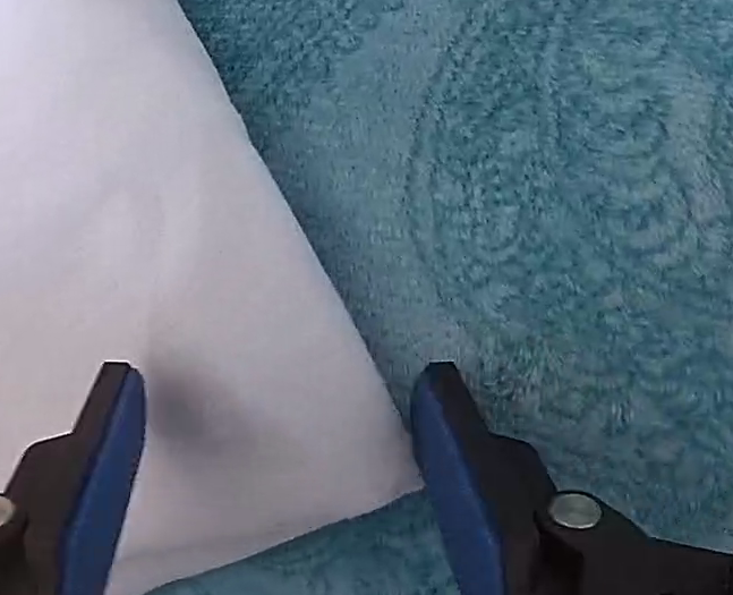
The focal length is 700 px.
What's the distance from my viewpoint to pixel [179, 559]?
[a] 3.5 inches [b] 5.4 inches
[b]
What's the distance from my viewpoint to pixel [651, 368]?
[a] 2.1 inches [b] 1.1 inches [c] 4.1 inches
[c]
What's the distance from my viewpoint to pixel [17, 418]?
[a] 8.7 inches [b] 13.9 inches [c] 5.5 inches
[c]
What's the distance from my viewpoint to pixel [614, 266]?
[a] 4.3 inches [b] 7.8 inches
[a]
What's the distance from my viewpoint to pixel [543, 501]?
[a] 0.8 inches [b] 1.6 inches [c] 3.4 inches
[c]
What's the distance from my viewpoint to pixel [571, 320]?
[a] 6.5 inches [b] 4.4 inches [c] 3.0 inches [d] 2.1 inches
[b]
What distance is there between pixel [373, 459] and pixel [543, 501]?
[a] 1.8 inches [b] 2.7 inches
[a]
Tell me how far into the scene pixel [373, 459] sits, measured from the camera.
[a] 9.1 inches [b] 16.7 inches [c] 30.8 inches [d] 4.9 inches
[d]
